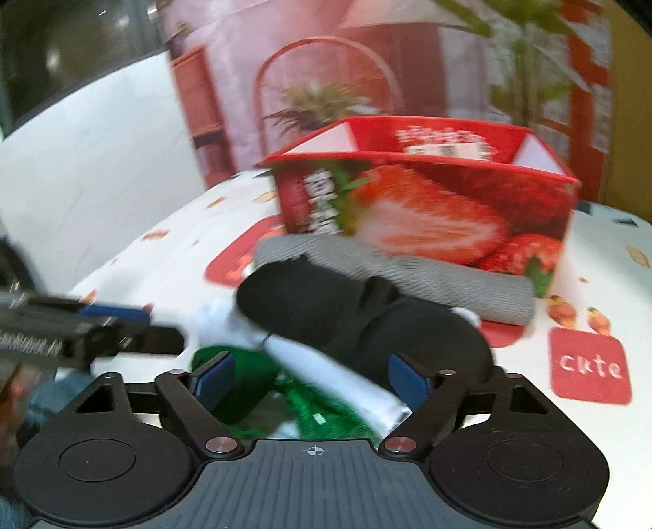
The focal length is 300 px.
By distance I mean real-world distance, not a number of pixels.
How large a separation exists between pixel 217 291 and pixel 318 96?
61.7cm

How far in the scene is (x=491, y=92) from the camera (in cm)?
48.3

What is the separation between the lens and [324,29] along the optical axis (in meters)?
0.55

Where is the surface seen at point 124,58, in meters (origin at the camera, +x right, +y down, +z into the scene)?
(-0.867, -1.033, 0.895)

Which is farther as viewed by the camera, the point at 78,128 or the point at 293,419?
the point at 78,128

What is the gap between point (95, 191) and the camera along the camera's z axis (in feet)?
3.33

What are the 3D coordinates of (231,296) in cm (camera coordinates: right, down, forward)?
(-9.7, 1.4, 34.9)

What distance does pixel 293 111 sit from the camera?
754 millimetres

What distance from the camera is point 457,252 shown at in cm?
27.7

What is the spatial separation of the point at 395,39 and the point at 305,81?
10.64 inches

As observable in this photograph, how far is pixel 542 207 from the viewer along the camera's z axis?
204mm

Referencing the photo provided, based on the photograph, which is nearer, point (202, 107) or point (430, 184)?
point (430, 184)

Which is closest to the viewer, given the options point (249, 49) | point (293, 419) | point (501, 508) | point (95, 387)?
point (501, 508)

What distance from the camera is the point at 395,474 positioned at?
0.157 ft

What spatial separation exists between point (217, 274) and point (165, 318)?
92 mm

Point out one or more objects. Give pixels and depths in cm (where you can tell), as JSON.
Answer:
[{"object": "green pouch", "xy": [326, 411]}, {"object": "open red strawberry box", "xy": [428, 204], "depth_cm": 26.2}, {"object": "black cloth", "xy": [346, 313]}, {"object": "rolled grey cloth", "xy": [408, 277], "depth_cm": 27.9}]

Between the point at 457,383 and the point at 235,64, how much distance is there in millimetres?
973

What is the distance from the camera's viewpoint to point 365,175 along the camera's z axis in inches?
10.82
